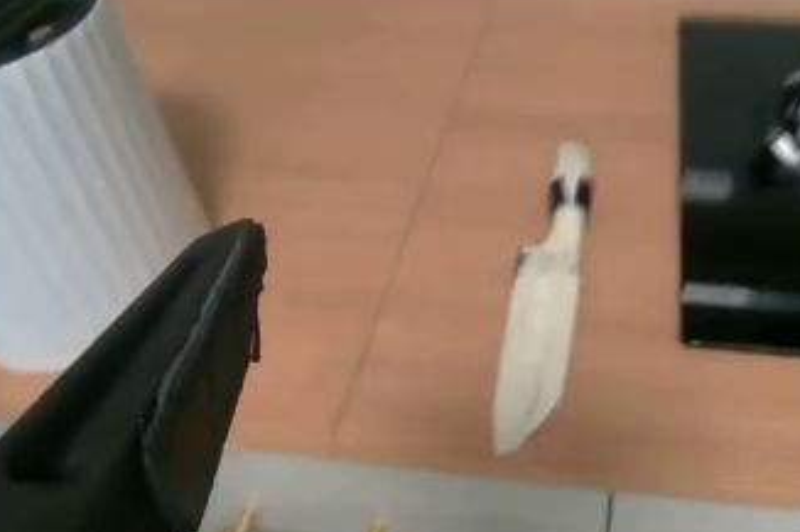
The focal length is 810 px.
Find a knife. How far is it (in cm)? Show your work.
Pixel: (543, 310)
Edge pixels: (510, 294), (576, 304)
Apparent size = sqrt((576 - 510)^2 + (304 - 294)^2) = 67 px
Real size ≈ 4.3 cm
Depth = focal length * real size / apparent size = 810 * 4.3 / 67 = 52.0 cm
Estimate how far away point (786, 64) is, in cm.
72.3
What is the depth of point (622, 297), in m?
0.54
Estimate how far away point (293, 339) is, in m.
0.53
